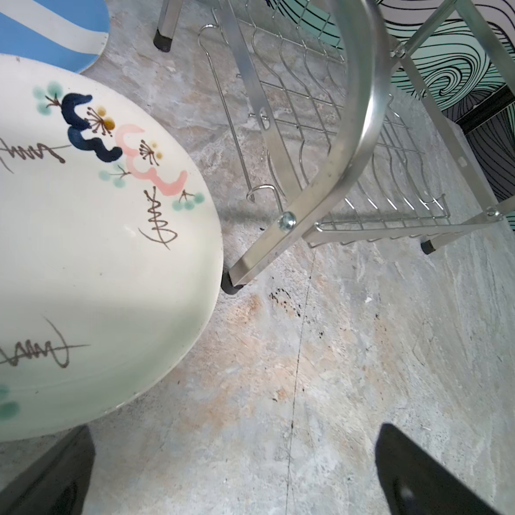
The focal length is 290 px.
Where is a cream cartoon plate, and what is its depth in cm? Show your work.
Location: (24, 245)
Opposite edges: (22, 59), (22, 438)
Span in pixels = 438 − 59 = 379 px
True span ≈ 19.4 cm
Depth = focal length × true span / span in pixels = 290 × 19.4 / 379 = 14.8 cm
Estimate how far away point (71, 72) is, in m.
0.190
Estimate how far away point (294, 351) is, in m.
0.224
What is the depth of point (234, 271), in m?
0.201
